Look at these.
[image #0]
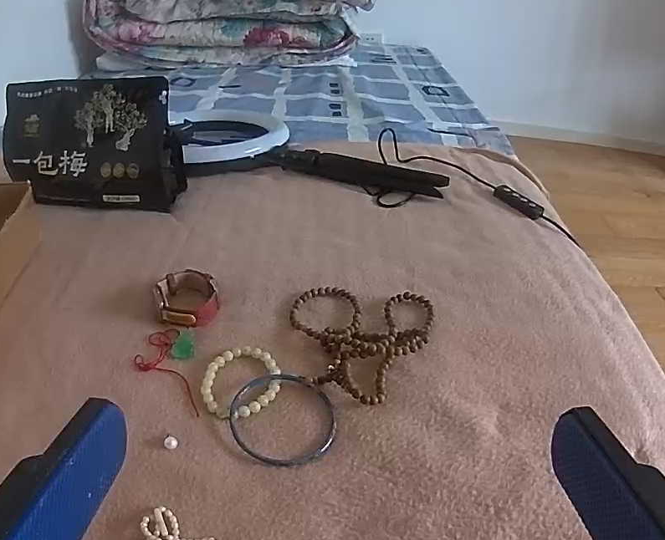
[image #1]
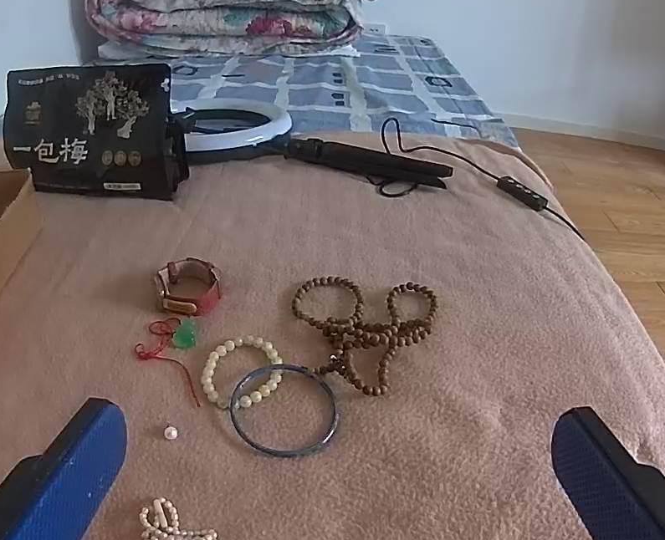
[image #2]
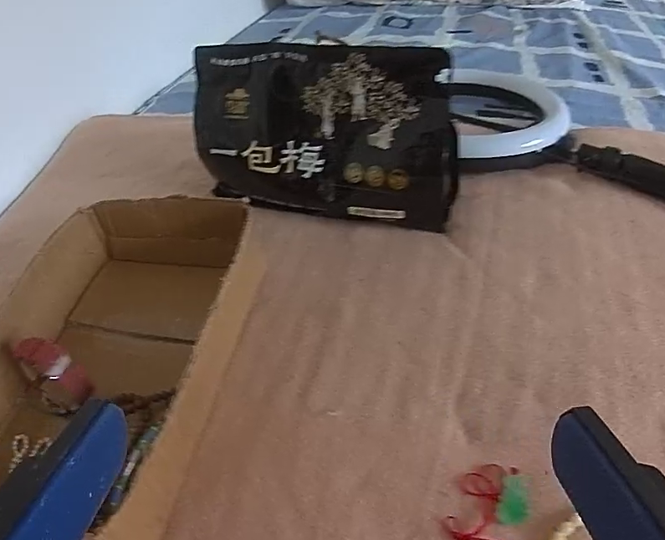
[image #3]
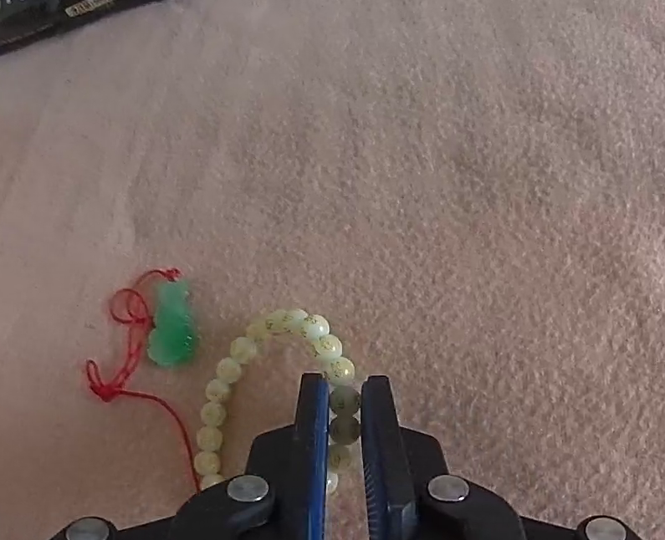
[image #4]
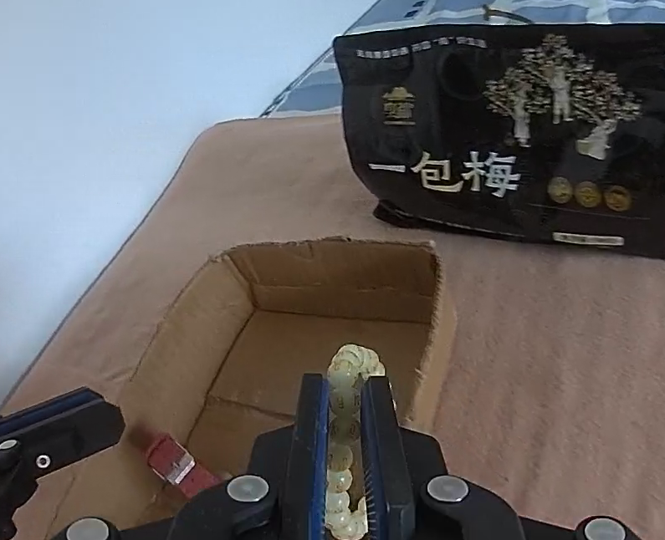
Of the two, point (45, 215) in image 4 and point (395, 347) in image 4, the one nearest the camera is point (395, 347) in image 4.
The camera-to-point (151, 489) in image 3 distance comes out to 143 mm.
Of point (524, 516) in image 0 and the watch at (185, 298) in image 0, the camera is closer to point (524, 516) in image 0.
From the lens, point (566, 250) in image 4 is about 323 mm away.
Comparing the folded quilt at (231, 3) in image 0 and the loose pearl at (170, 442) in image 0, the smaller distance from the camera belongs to the loose pearl.
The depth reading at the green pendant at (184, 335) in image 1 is 374 mm.
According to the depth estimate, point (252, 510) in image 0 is 272 mm from the camera.
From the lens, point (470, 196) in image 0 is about 621 mm away.
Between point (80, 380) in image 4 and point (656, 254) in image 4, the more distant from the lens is point (80, 380) in image 4.
